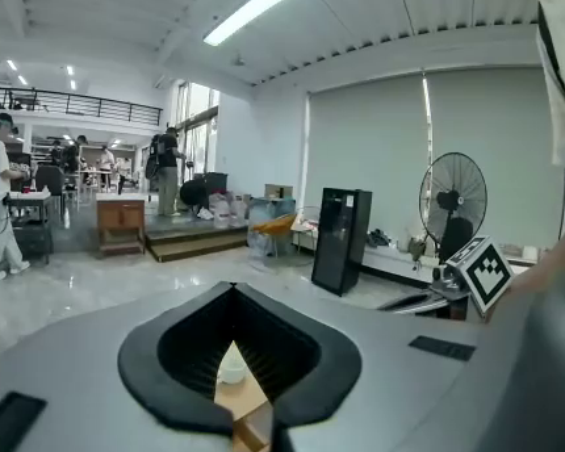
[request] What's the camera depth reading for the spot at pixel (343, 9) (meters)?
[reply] 1.32 m
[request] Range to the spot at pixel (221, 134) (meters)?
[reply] 4.16 m
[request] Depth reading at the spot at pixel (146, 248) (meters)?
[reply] 2.43 m
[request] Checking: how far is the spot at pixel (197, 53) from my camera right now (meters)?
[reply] 1.98 m
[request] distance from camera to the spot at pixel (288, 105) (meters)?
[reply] 3.04 m
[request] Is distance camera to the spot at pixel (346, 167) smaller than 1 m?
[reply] No
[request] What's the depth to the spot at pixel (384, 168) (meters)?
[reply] 2.54 m
